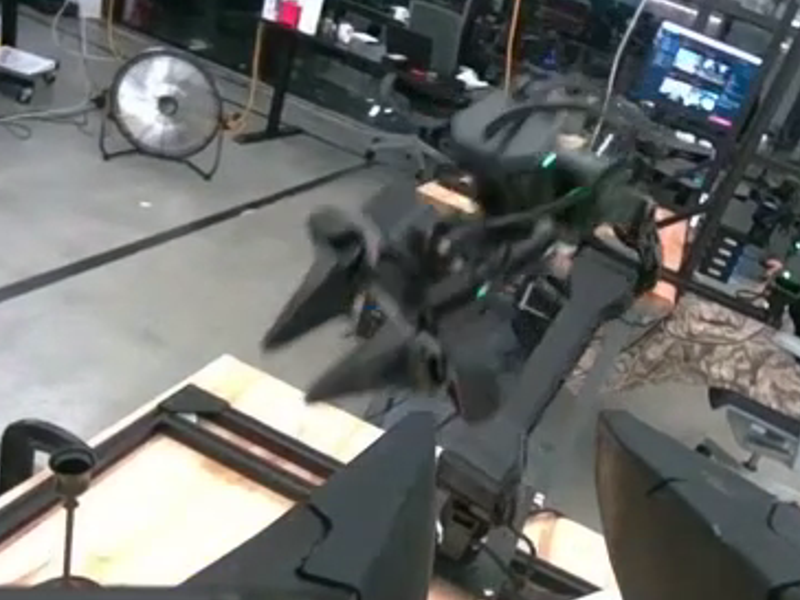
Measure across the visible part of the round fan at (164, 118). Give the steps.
Actual size ≈ 57.5 cm
Edge pixels: (157, 156), (179, 50)
Size in the image = √((179 - 157)² + (156 - 50)²) = 108 px
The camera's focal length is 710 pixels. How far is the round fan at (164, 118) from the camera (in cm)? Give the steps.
Depth = focal length × actual size / size in the image = 710 × 57.5 / 108 = 378.0 cm
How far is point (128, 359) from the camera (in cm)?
239.0
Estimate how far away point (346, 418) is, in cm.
98.9
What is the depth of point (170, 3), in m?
5.153
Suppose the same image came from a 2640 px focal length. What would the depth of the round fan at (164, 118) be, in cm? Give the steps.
Depth = focal length × actual size / size in the image = 2640 × 57.5 / 108 = 1405.6 cm
